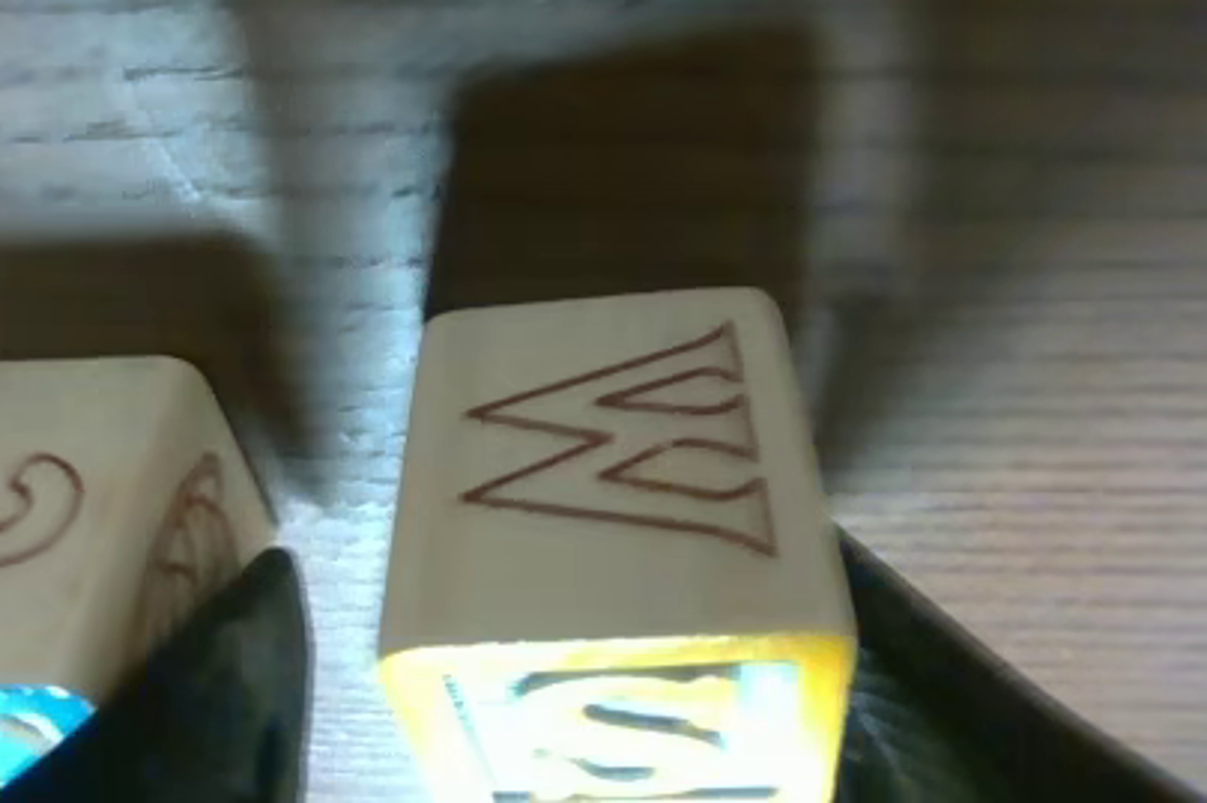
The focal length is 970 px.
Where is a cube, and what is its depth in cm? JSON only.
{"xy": [619, 619], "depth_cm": 6.1}
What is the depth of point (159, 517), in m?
0.079
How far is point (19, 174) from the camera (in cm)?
7.5
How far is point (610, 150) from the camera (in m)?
0.072
